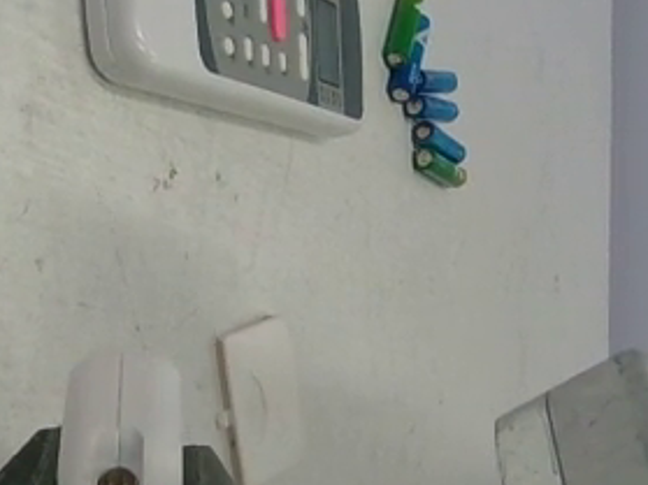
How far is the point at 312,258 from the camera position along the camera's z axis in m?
0.32

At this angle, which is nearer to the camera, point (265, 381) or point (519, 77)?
point (265, 381)

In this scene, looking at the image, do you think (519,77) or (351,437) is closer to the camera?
(351,437)

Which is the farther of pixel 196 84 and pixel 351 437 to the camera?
pixel 351 437

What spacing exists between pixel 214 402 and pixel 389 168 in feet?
0.53

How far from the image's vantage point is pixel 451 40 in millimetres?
474

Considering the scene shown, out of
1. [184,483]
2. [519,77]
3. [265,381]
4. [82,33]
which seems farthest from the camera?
[519,77]

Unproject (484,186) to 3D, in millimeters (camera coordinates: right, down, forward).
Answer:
(82, -28, 511)

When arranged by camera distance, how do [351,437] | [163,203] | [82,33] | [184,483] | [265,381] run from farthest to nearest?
[351,437], [265,381], [163,203], [82,33], [184,483]

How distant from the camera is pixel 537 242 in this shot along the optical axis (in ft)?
2.00

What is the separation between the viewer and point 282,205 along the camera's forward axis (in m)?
0.30

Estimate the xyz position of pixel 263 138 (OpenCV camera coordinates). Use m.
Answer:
(-0.020, -0.033, 0.296)

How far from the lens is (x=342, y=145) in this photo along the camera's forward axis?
0.35 meters

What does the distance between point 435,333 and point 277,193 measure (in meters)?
0.15

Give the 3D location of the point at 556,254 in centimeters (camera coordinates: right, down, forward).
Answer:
(15.3, 1.0, 65.2)

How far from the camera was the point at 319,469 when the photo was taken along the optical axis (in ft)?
1.04

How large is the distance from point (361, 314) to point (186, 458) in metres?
0.24

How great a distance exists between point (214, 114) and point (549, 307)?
40.6 cm

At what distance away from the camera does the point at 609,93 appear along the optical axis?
84.5cm

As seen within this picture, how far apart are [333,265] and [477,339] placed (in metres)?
0.17

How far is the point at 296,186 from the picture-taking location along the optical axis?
1.031 ft

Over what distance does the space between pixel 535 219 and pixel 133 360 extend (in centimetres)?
51.4

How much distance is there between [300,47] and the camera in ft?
0.93
